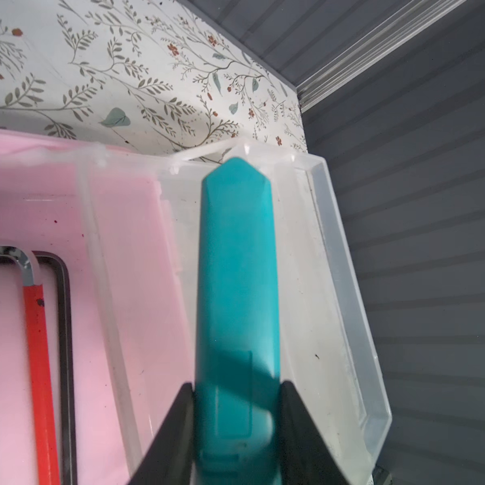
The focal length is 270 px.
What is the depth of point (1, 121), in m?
0.20
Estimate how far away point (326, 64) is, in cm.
56.9
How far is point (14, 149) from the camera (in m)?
0.14
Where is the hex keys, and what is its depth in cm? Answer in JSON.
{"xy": [32, 336], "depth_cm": 17.2}
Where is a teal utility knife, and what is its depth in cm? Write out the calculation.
Pixel: (237, 260)
Edges: (197, 322), (279, 321)
Apparent size = √((279 - 197)² + (322 - 321)²) = 82 px
Physical size ≈ 2.6 cm
Depth = focal length × physical size / apparent size = 270 × 2.6 / 82 = 8.6 cm
